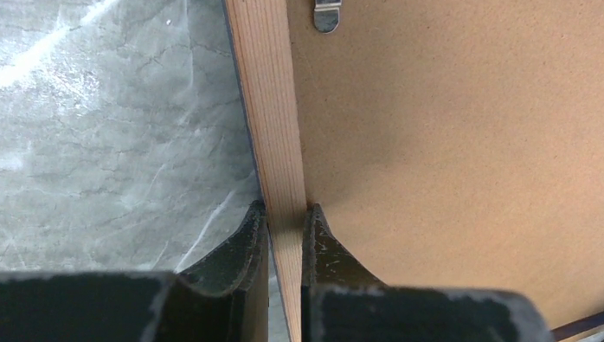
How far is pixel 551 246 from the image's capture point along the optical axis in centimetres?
23.3

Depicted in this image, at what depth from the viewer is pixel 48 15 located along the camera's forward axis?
0.317 feet

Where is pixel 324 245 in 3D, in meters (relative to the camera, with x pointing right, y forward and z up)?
(0.006, 0.098, -0.019)

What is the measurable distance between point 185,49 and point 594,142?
19.5cm

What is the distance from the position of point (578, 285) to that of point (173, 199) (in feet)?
1.001

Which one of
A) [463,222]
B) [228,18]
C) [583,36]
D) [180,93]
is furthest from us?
[463,222]

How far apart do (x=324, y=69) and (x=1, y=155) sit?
0.339ft

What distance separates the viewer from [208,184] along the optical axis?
142 millimetres

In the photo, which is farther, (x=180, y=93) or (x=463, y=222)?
(x=463, y=222)

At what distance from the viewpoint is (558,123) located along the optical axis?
16.6 cm

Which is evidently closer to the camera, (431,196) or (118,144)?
(118,144)

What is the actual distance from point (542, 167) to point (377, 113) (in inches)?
4.11

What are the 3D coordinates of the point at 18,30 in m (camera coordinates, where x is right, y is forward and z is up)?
(-0.074, 0.097, 0.037)

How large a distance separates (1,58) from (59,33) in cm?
1.7

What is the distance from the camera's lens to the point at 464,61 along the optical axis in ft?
0.436

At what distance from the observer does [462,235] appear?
0.198 meters

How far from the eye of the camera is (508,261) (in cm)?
22.9

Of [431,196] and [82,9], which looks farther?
[431,196]

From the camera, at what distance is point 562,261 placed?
0.824 ft

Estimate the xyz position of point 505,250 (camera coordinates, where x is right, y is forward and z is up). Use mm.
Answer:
(122, 220, -48)

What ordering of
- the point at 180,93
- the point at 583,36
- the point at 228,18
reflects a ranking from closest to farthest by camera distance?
1. the point at 228,18
2. the point at 180,93
3. the point at 583,36

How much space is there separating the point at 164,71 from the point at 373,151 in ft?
0.264

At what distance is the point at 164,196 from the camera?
0.140 metres
